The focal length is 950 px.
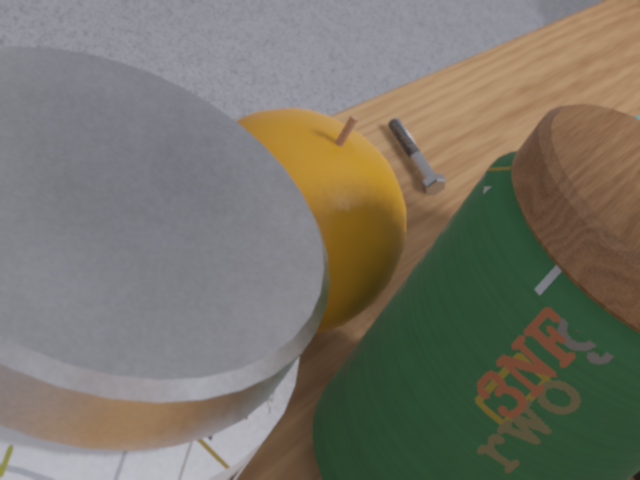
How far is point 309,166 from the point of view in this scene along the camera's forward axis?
26.1cm

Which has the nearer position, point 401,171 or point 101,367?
point 101,367

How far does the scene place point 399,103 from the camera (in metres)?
0.449

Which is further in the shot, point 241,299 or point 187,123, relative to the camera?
point 187,123

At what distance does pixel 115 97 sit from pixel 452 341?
4.06 inches

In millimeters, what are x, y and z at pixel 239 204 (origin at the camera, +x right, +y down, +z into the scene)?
(-13, -6, 150)

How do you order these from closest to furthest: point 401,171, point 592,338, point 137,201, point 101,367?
point 101,367, point 137,201, point 592,338, point 401,171

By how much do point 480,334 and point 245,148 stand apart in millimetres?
81

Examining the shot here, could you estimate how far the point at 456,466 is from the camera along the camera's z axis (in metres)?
0.228

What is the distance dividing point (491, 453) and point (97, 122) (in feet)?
0.411

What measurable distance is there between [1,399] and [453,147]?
1.143 ft

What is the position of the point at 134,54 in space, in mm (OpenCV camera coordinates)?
(-351, -351, 1790)

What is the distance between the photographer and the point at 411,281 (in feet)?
0.801

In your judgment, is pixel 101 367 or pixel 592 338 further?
pixel 592 338

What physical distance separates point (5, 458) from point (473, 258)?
124mm

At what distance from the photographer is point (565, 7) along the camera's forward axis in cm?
312.9

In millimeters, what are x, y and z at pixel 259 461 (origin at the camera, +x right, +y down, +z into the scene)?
(-17, 62, 263)

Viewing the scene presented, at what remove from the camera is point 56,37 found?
5.626ft

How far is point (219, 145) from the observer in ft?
0.519

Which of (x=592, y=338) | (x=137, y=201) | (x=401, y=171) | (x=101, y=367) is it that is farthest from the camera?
(x=401, y=171)

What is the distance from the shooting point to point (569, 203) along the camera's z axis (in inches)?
7.75

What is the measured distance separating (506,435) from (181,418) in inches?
4.50

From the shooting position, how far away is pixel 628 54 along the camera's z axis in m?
0.650
